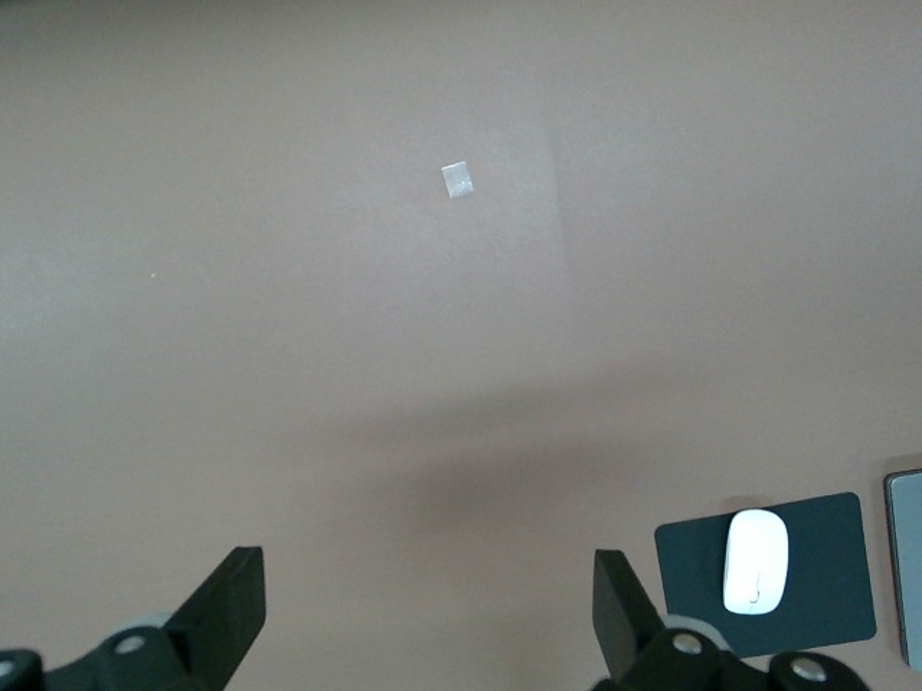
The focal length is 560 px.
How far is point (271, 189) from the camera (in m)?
0.55
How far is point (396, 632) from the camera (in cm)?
60.3
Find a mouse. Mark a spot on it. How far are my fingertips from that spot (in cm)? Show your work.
Where the fingertips would meet: at (430, 562), depth ~ 16.4 cm
Mouse: at (757, 559), depth ~ 54.9 cm
Forward = object depth - fingertip depth = 54.9 - 16.4 = 38.5 cm
Right of the fingertips ~ 29.9 cm
Down from the fingertips ~ 14.4 cm
Distance = sqrt(forward**2 + right**2 + down**2) = sqrt(38.5**2 + 29.9**2 + 14.4**2) = 50.8 cm
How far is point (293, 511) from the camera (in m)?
0.59
